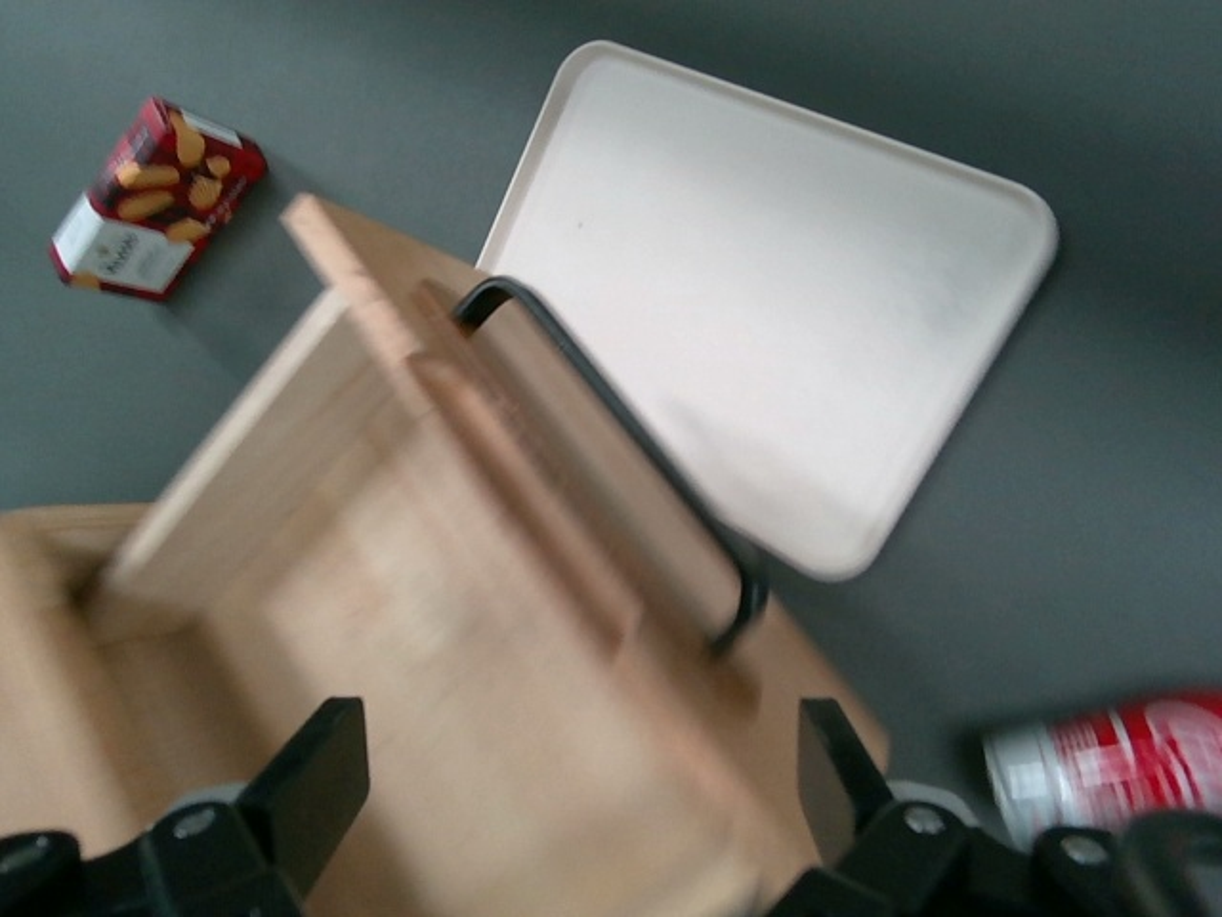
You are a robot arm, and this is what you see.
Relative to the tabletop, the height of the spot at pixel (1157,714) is 0.027 metres.
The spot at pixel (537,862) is 0.224 metres above the tabletop.
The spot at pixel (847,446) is 0.000 metres above the tabletop.
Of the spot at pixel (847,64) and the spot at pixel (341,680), the spot at pixel (341,680) is higher.
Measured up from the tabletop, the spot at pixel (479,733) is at 0.218 metres.
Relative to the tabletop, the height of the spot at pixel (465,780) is 0.220 metres.
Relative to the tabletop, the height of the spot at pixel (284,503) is 0.229 metres.
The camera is 0.506 metres above the tabletop.
